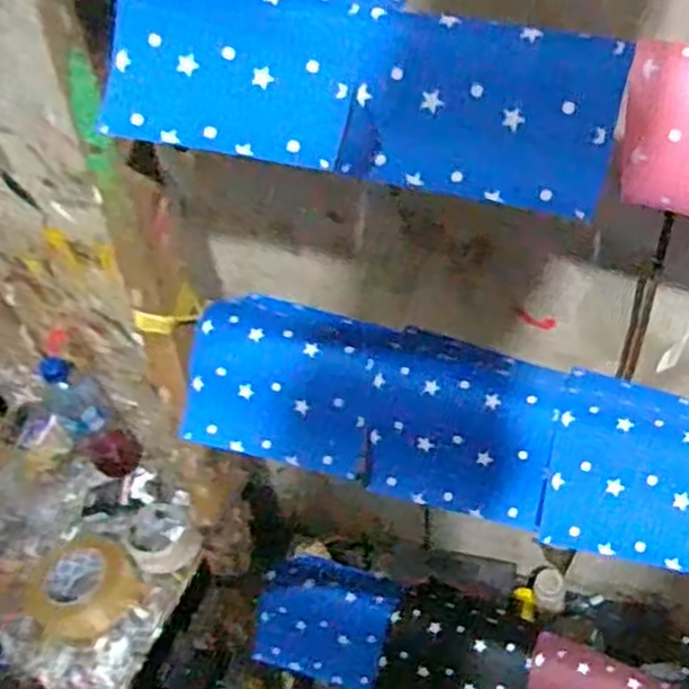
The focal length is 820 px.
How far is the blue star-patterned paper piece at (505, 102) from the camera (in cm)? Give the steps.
Edges: (354, 113), (612, 162)
Actual size ≈ 14.5 cm
Size in pixels = √((612 - 354)² + (162 - 113)²) = 263 px
Distance from the camera = focal length × actual size / size in pixels = 820 × 14.5 / 263 = 45.2 cm
